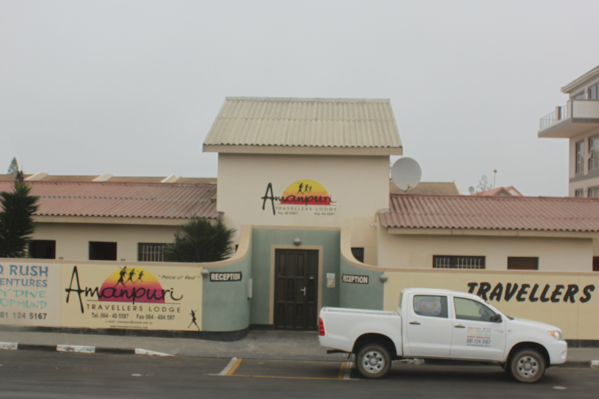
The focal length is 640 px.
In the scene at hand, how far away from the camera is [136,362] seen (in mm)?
14390

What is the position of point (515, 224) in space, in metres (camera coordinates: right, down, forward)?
(6.60, 0.76, 19.64)

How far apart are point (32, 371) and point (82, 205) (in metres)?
8.95

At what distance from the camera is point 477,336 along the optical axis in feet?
43.6

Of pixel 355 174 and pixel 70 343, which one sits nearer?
pixel 70 343

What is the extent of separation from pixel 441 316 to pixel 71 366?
8.04 m

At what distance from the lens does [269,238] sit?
19.6 metres

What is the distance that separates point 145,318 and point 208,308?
5.76ft

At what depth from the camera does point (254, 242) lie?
773 inches

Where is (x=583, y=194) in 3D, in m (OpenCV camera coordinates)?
(18.92, -0.34, 42.96)

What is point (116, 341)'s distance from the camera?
16449 millimetres

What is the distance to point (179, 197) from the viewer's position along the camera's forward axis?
22.2 m

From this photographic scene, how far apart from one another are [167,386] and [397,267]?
8.50 metres

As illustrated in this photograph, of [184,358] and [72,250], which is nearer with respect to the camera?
[184,358]

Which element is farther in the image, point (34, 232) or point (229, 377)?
point (34, 232)

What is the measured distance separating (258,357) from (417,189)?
1207 inches

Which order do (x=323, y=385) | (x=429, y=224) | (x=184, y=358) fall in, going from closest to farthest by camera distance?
(x=323, y=385) → (x=184, y=358) → (x=429, y=224)

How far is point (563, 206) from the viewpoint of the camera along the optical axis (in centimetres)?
2235

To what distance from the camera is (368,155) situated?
20.0 m

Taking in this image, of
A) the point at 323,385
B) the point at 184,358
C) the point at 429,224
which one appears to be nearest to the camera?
the point at 323,385

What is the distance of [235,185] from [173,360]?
22.5 feet

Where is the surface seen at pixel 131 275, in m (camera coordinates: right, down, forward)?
(-4.58, 2.08, 17.16)

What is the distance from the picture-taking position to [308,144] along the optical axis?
20.0 meters
